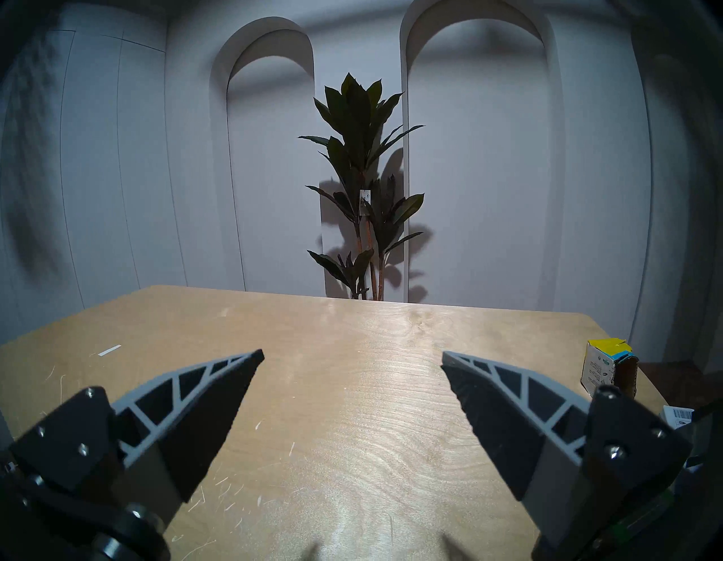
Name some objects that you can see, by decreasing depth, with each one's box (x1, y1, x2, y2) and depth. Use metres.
1. green potted plant: [299, 74, 424, 300], 1.139 m
2. small yellow cardboard box: [581, 338, 639, 398], 0.237 m

